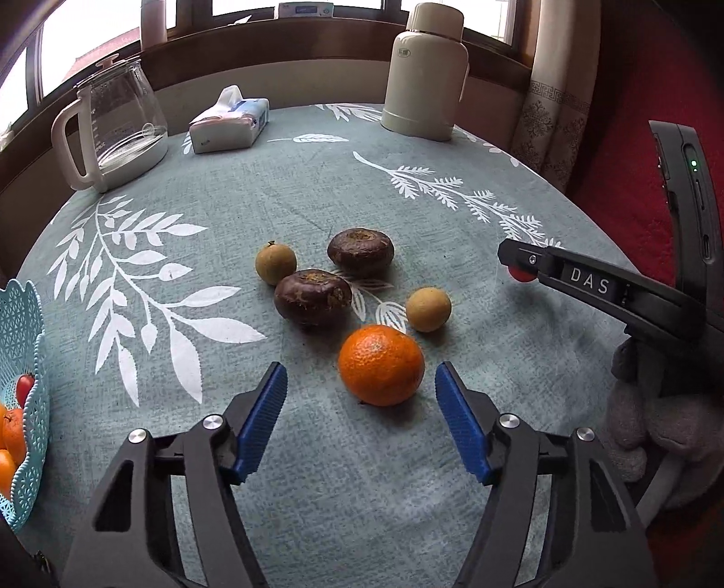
the grey-green leaf-print tablecloth seen at (x=316, y=190) observed depth: 10 inches
camera range to point (x=552, y=174): 30 inches
depth of point (x=250, y=101): 13 inches
